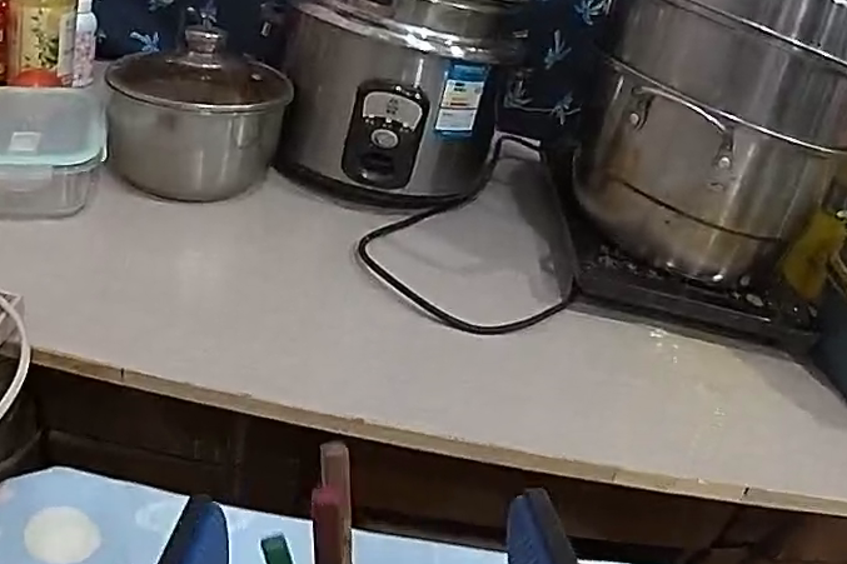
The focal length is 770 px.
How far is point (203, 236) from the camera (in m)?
0.684
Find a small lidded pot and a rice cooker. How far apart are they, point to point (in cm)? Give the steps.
Small lidded pot: pixel (194, 118), depth ≈ 67.9 cm
Rice cooker: pixel (400, 86), depth ≈ 70.6 cm
Difference in the image plane ≈ 19.3 cm
Depth difference = 70.6 - 67.9 = 2.7 cm
Distance = sqrt(difference in the image plane^2 + depth difference^2) = sqrt(19.3^2 + 2.7^2) = 19.5 cm
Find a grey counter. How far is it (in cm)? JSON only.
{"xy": [313, 324], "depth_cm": 60.4}
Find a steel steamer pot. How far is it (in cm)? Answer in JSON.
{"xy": [726, 111], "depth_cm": 60.1}
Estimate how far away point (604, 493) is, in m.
0.665
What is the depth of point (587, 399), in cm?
59.1
